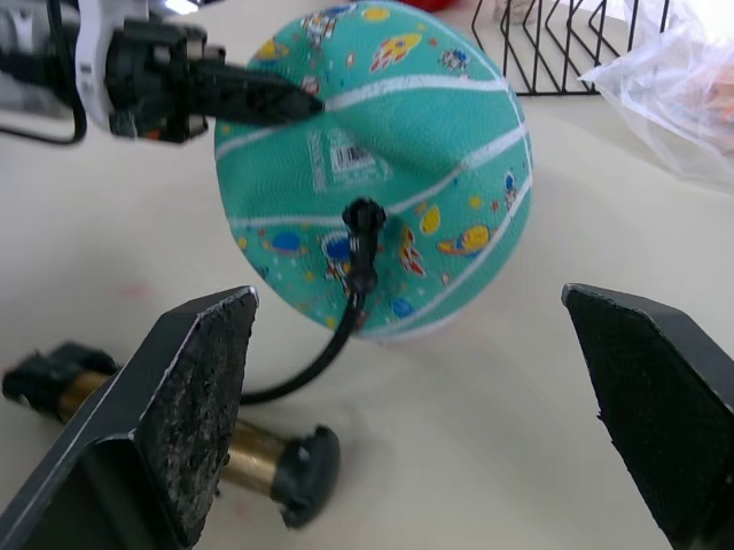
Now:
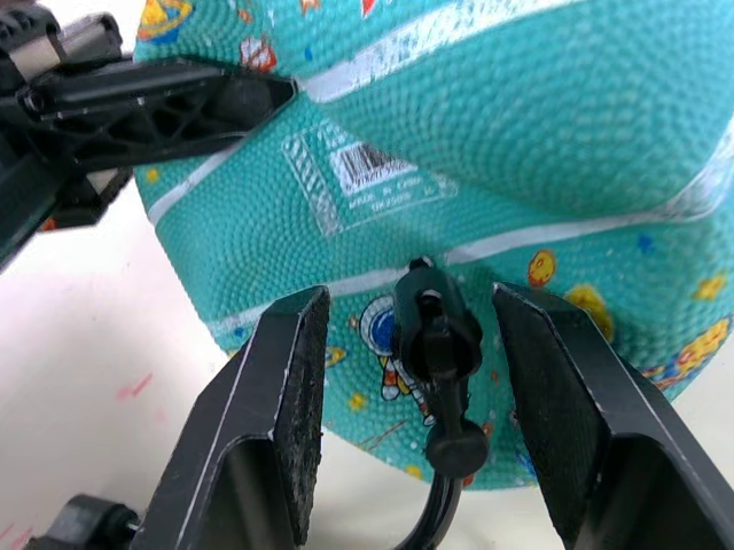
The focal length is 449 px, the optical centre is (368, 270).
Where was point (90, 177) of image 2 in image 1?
[190, 117]
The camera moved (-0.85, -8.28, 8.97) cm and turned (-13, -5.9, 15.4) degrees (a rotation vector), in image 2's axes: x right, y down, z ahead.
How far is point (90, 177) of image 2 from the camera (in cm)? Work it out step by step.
Same point in image 1: (190, 117)
Lens distortion: small
Corrected for the turn = (190, 117) rotated by (13, 5.9, -15.4) degrees = (178, 55)
Parallax in y = 55 - 177 = -122 px
Pixels from centre = 55 - 270 = -215 px
Depth = (focal length * move down - pixels from centre * move ahead) / parallax = (449 * (-8.28) - (-215) * 8.97) / (-122) = (-3717.72 - (-1928.55)) / (-122) = -1789.17 / (-122) = 14.7 cm
